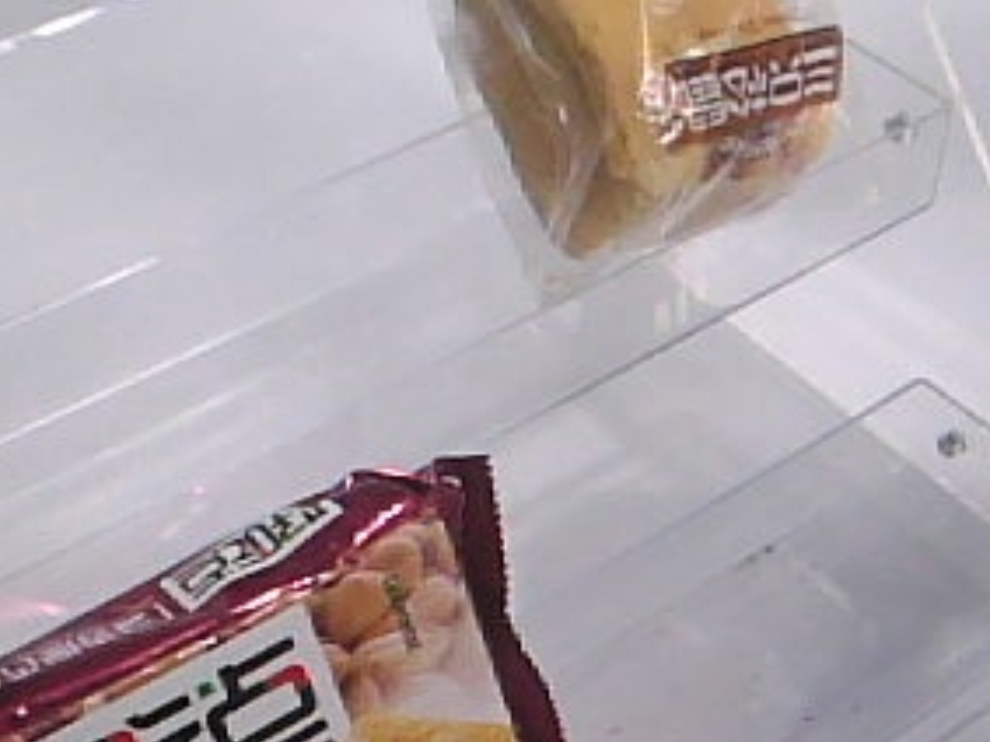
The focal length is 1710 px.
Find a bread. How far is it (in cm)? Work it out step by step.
Position in the image: (578, 15)
Opposite edges: (499, 128), (783, 0)
Size in the image = sqrt((783 - 499)^2 + (128 - 0)^2) = 312 px
True size: about 7.4 cm
Distance from the camera = focal length * true size / size in the image = 1710 * 7.4 / 312 = 40.6 cm
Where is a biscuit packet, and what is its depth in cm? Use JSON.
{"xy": [337, 691], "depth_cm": 35.4}
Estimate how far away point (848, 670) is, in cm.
48.1
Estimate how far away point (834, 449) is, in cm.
54.2
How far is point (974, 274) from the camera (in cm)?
59.8
